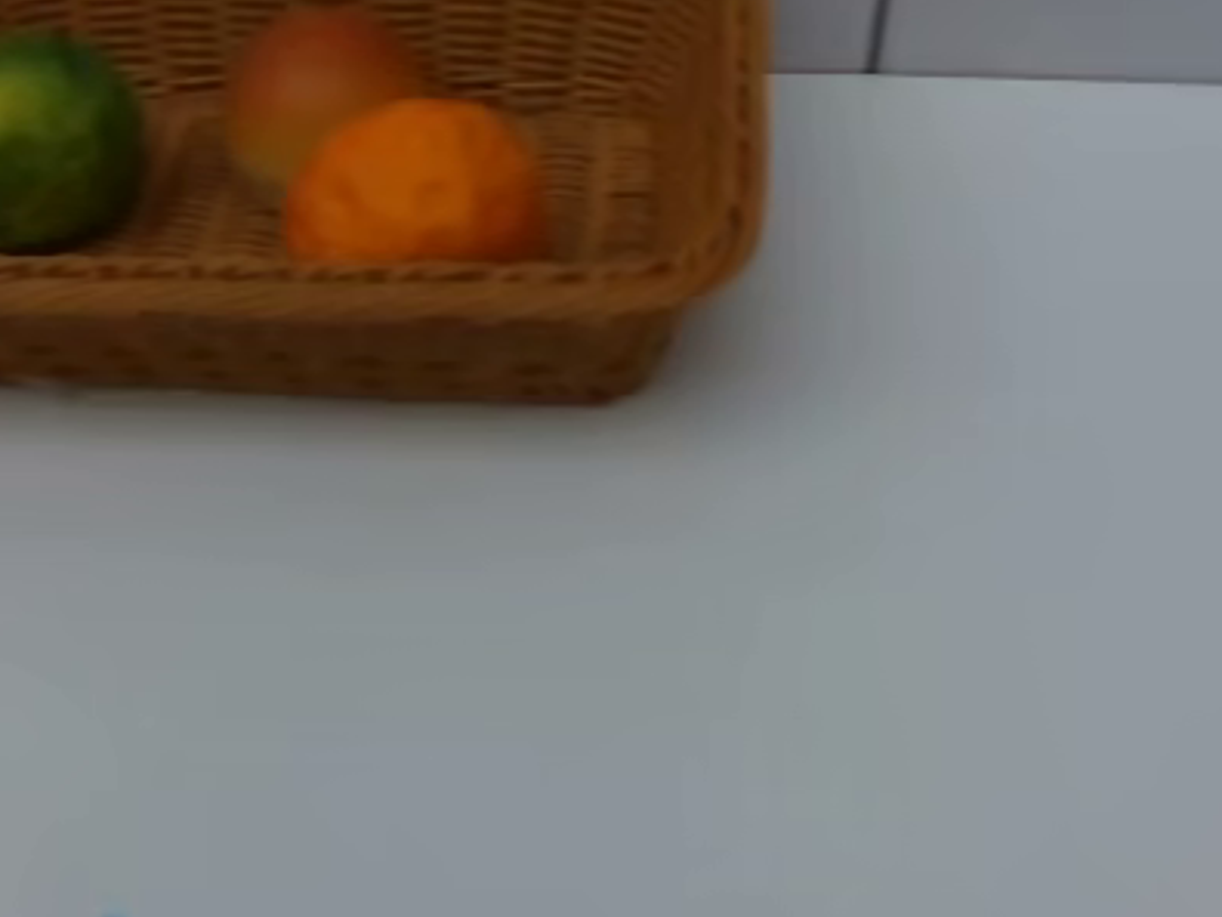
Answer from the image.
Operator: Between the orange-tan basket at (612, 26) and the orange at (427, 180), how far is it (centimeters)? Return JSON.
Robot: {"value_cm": 14.3}
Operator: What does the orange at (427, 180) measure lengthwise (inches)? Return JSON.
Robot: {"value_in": 2.7}
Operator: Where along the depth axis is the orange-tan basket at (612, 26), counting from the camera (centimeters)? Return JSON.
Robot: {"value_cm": 61.4}
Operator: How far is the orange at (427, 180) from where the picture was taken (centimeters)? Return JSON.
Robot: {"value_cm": 50.5}
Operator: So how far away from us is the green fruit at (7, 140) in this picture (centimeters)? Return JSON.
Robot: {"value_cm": 54.0}
